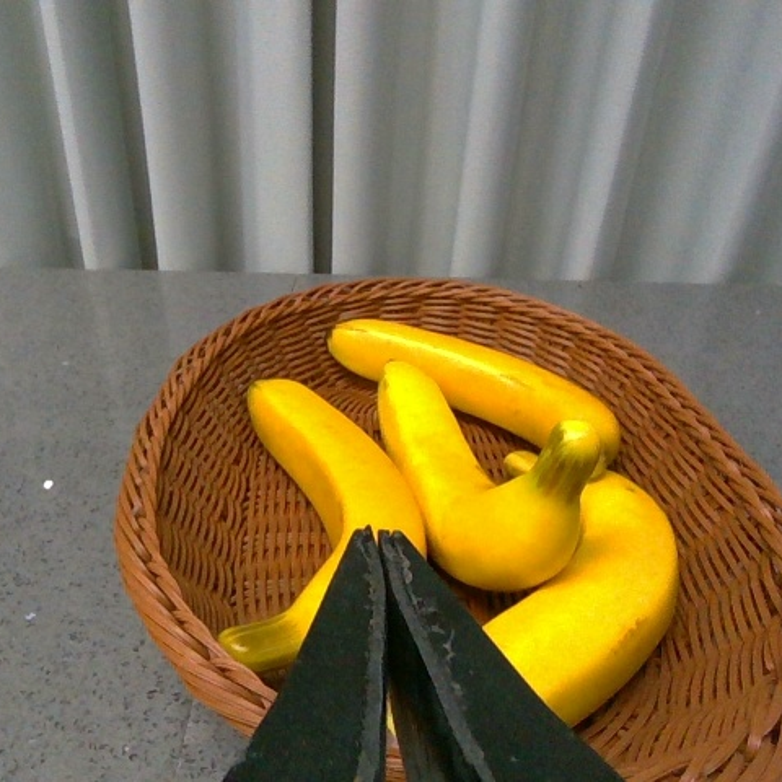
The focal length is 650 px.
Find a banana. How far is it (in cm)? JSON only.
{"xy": [487, 383], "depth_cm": 36.2}
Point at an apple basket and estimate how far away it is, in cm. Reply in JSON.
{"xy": [220, 538], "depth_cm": 28.9}
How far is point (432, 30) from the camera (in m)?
0.53
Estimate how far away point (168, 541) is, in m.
0.24
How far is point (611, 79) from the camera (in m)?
0.53
